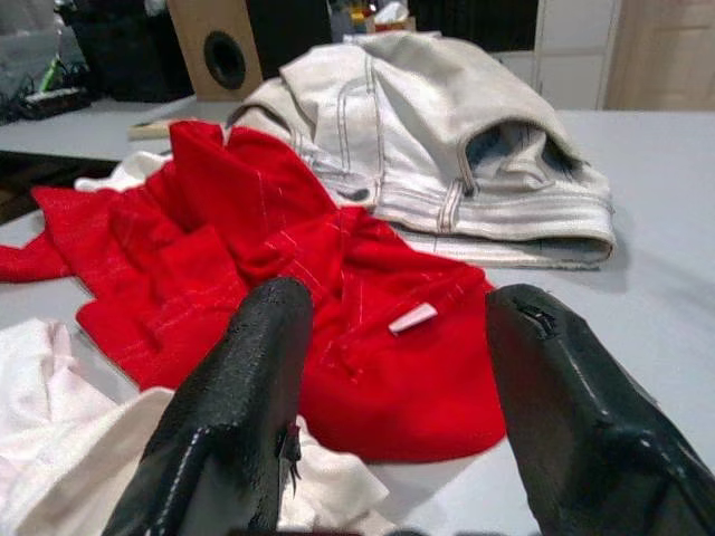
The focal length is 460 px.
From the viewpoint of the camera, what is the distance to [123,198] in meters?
0.461

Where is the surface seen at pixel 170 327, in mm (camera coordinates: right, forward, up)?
(-120, 287, -36)

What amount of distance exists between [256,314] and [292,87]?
1.419ft

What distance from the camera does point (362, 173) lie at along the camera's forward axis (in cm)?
41.0

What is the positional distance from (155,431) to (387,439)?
0.156m

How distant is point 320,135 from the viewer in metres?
0.422

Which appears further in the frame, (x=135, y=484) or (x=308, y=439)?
(x=308, y=439)

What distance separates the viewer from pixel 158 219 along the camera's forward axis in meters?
0.394

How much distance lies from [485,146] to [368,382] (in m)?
0.250

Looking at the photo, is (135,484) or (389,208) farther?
(389,208)

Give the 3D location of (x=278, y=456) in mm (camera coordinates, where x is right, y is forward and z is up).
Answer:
(-13, 73, -30)

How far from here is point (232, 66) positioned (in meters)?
0.905

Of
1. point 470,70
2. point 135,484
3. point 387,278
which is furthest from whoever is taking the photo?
point 470,70

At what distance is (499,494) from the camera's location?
0.194 meters

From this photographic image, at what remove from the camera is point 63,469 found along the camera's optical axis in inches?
6.34

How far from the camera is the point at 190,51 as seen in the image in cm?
93.6

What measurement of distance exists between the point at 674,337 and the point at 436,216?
7.37 inches

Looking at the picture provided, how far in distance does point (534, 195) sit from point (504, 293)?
276 millimetres

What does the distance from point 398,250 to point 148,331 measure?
17.5 centimetres

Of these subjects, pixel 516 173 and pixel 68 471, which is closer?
pixel 68 471

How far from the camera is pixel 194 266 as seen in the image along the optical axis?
1.057 feet

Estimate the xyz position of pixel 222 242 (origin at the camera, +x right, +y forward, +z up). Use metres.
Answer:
(-0.102, 0.337, 0.020)

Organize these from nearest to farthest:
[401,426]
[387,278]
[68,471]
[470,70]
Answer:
[68,471] → [401,426] → [387,278] → [470,70]
